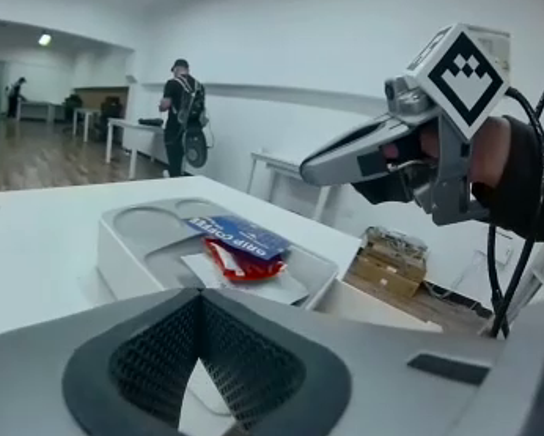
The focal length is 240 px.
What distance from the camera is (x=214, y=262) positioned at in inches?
8.44

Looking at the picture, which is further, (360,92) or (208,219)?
(360,92)

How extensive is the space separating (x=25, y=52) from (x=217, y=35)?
4514mm

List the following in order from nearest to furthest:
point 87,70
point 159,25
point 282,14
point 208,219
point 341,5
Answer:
point 208,219 → point 341,5 → point 282,14 → point 159,25 → point 87,70

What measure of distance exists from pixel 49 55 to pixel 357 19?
6024mm

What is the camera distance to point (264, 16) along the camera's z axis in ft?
7.167

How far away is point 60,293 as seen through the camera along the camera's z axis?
207 millimetres

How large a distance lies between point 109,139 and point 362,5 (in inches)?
146.19

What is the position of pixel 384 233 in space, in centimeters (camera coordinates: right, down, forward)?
(99.6, 15.6, 217.1)

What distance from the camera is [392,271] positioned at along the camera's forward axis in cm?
192.1

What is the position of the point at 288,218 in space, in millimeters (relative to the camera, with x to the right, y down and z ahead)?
(46, 0, 686)

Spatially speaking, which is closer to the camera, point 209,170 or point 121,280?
point 121,280

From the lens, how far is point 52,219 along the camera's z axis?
314 mm

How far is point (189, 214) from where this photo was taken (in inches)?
12.69

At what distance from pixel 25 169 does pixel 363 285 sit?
12.639ft

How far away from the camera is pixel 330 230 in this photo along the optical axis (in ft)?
2.218

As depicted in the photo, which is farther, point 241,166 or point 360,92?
point 241,166

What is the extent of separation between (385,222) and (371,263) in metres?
0.516

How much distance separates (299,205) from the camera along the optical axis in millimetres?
2653

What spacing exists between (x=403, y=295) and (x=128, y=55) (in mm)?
5204

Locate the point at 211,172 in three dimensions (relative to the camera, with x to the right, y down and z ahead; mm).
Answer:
(-813, -620, 3151)

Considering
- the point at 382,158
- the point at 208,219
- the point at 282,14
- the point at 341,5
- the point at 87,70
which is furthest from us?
the point at 87,70

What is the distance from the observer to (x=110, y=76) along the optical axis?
3.590 m
